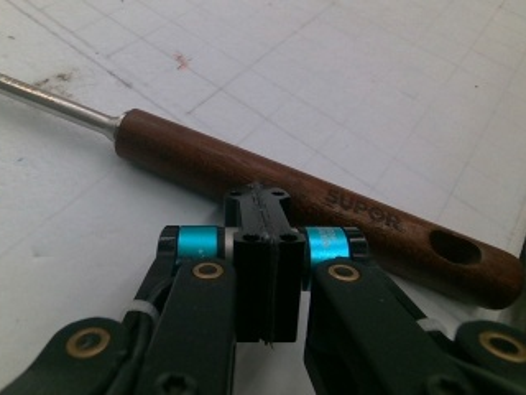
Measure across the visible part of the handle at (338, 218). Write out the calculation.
True span ≈ 13.1 cm
Opposite edges: (119, 131), (519, 290)
Span in pixels = √((519 - 119)² + (290 - 131)²) = 430 px
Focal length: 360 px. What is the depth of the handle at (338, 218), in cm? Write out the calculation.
Depth = focal length · true span / span in pixels = 360 · 13.1 / 430 = 11.0 cm
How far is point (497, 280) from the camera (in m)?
0.10
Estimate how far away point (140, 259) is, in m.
0.11
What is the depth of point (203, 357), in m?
0.05
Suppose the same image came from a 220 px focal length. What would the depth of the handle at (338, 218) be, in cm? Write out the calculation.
Depth = focal length · true span / span in pixels = 220 · 13.1 / 430 = 6.7 cm
